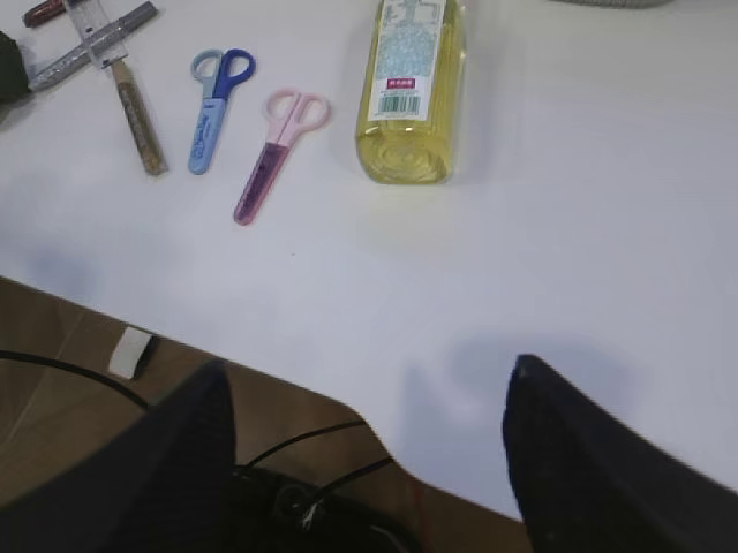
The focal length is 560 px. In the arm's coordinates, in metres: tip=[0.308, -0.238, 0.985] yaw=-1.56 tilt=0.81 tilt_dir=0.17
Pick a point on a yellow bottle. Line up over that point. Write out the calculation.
Yellow bottle: at (419, 45)
Spot straight below the gripper: (423, 434)
Offset right in the image ≈ 0.012 m
Offset up in the image ≈ 0.239 m
Image right, in the arm's axes = (cos(yaw), sin(yaw)) = (cos(-1.56), sin(-1.56)) = (0.011, -1.000)
Image up, in the arm's axes = (-sin(yaw), cos(yaw)) = (1.000, 0.011)
Move = offset right × image right + offset up × image up = 0.012 × (0.011, -1.000) + 0.239 × (1.000, 0.011) = (0.239, -0.009) m
Target = tip + move = (0.308, -0.238) + (0.239, -0.009) = (0.547, -0.247) m
Length of the move = √(0.239² + (-0.009)²) = 0.239 m
Lined up to begin with (within 0.02 m)? 0.239 ≥ 0.02, so no
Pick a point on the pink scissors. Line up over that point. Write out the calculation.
Pink scissors: at (288, 126)
Spot straight below the gripper: (423, 434)
Offset right in the image ≈ -0.092 m
Offset up in the image ≈ 0.227 m
Image right, in the arm's axes = (cos(yaw), sin(yaw)) = (cos(-1.56), sin(-1.56)) = (0.011, -1.000)
Image up, in the arm's axes = (-sin(yaw), cos(yaw)) = (1.000, 0.011)
Move = offset right × image right + offset up × image up = -0.092 × (0.011, -1.000) + 0.227 × (1.000, 0.011) = (0.226, 0.094) m
Target = tip + move = (0.308, -0.238) + (0.226, 0.094) = (0.534, -0.144) m
Length of the move = √(0.226² + 0.094²) = 0.245 m
Lined up to begin with (within 0.02 m)? 0.245 ≥ 0.02, so no
